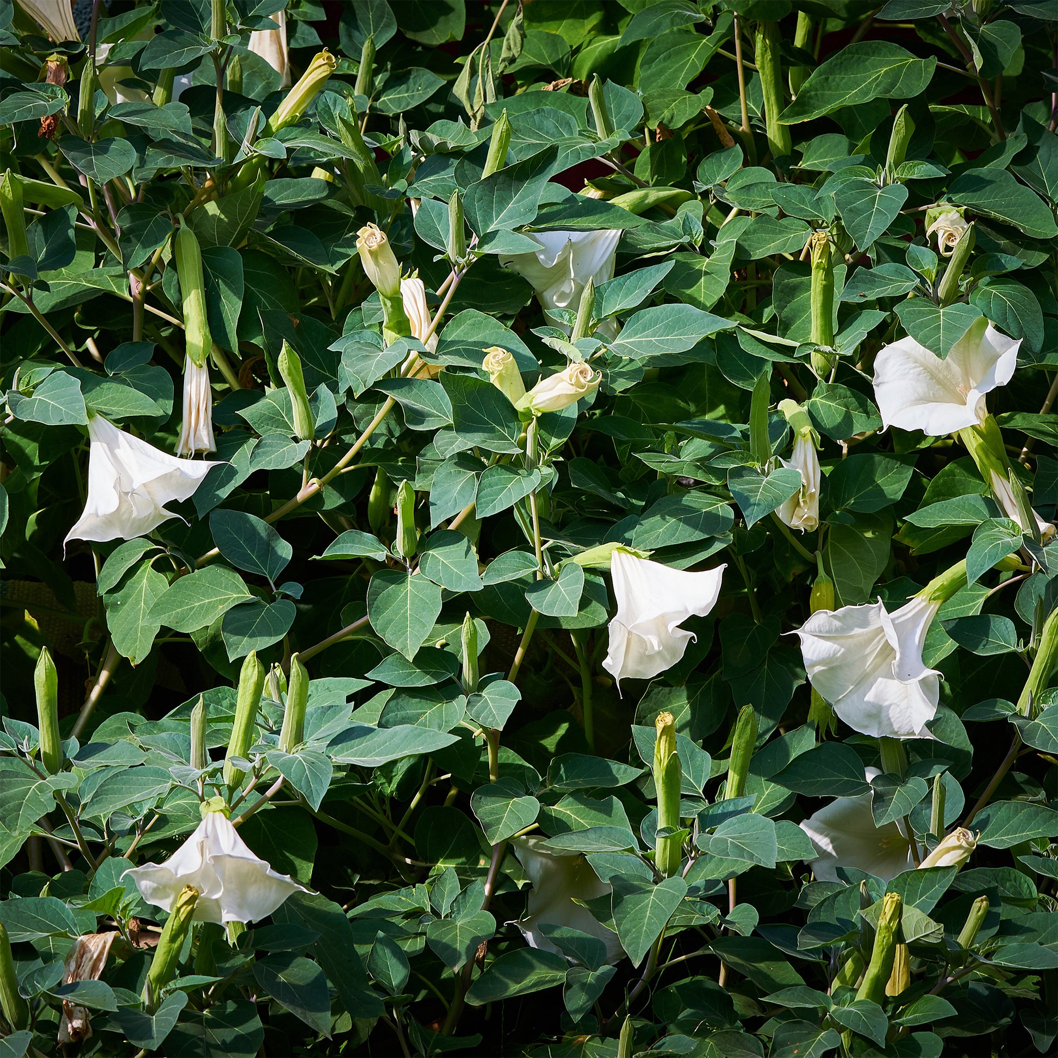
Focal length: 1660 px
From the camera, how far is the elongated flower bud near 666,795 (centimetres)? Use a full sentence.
The image puts the elongated flower bud near 666,795 at a depth of 111.5 cm.

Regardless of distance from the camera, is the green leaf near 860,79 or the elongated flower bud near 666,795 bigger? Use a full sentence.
When the green leaf near 860,79 is compared to the elongated flower bud near 666,795, the one with the greater longest dimension is the green leaf.

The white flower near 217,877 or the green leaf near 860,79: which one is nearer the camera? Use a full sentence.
Between the white flower near 217,877 and the green leaf near 860,79, the one more in the foreground is the white flower.

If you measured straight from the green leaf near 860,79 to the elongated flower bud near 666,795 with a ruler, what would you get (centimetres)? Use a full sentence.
The segment joining the green leaf near 860,79 and the elongated flower bud near 666,795 has a length of 63.1 cm.

